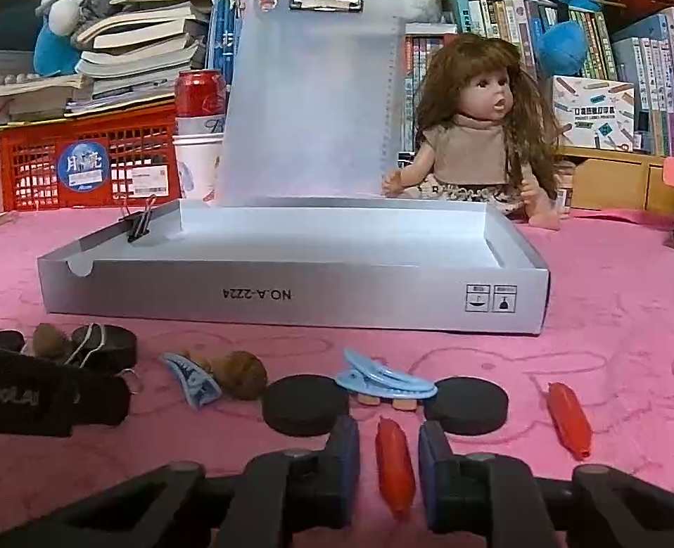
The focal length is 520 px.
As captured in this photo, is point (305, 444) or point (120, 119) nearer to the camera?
point (305, 444)

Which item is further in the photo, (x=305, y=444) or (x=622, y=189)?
(x=622, y=189)

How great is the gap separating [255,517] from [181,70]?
27.63 inches

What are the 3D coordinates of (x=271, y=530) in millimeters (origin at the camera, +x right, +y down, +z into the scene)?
(-10, 36, 67)

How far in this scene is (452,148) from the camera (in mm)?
598

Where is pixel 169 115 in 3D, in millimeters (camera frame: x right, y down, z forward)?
(-232, -219, 675)

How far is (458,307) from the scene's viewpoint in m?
0.260

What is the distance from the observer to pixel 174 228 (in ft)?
1.599

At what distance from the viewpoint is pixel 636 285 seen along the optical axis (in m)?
0.349

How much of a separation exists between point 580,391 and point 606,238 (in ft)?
1.174

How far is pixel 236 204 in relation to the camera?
1.633 ft

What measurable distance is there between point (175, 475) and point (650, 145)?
0.724 m

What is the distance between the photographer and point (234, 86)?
652 millimetres

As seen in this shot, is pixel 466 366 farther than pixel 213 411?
Yes

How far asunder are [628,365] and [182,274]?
0.766 feet

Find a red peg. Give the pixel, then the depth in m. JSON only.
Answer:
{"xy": [394, 472], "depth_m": 0.140}

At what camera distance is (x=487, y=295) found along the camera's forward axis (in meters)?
0.256

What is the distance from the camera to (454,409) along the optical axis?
0.605 ft
